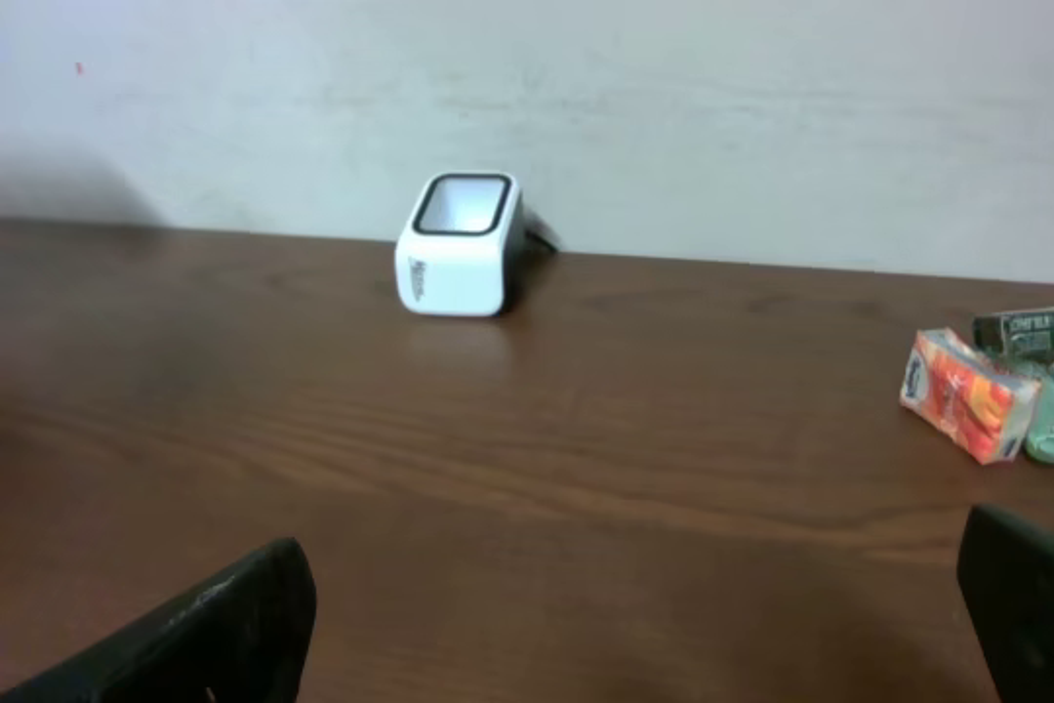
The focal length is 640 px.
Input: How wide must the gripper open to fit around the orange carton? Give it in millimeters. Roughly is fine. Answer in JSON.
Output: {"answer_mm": 49}
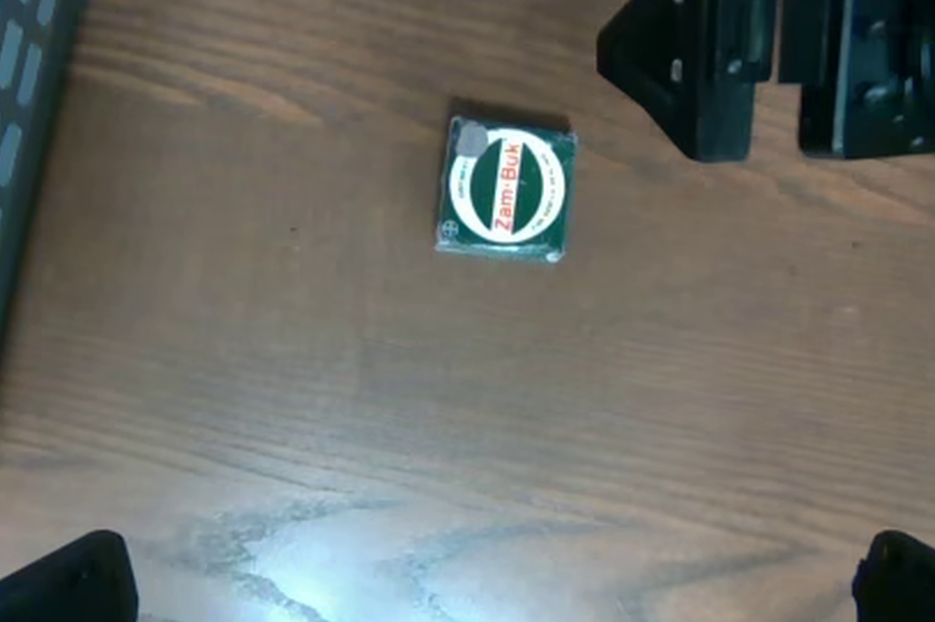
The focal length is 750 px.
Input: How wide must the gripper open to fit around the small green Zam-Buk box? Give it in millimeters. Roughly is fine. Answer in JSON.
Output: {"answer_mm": 61}
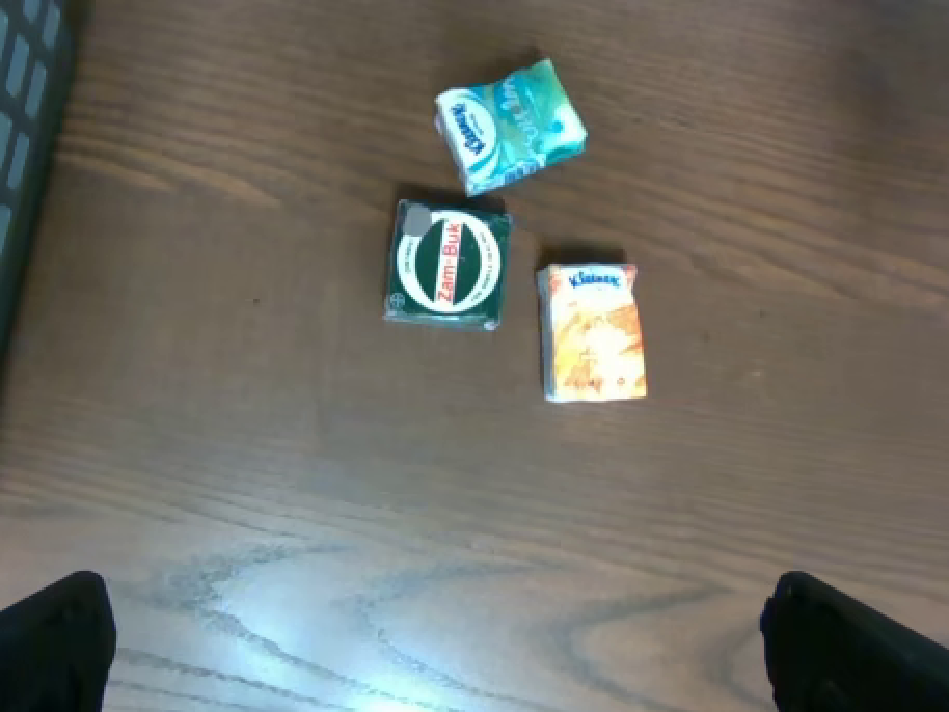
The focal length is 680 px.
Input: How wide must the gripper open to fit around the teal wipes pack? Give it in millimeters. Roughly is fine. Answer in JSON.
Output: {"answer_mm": 68}
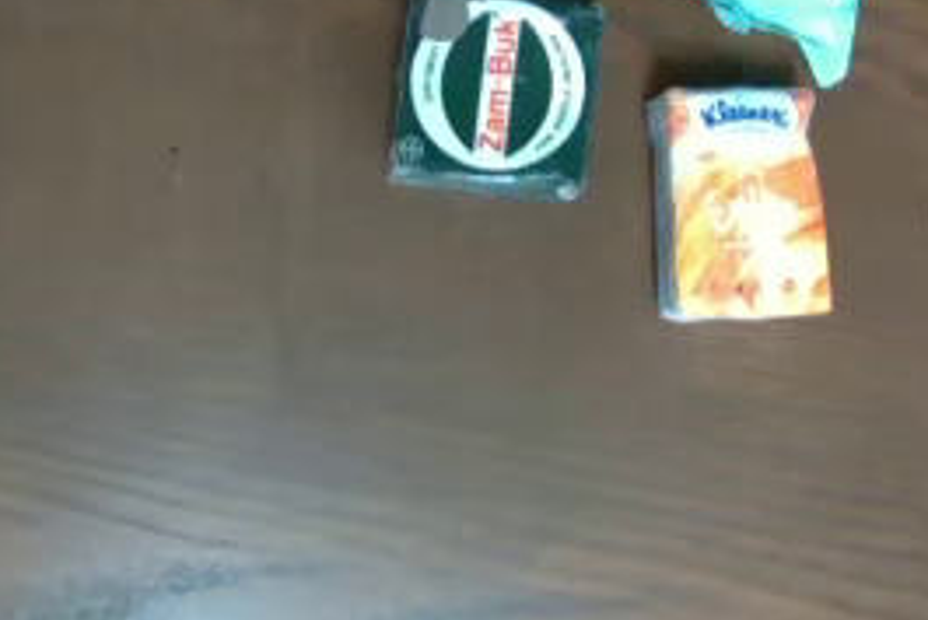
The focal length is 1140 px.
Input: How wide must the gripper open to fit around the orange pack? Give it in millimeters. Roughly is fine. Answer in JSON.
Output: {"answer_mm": 51}
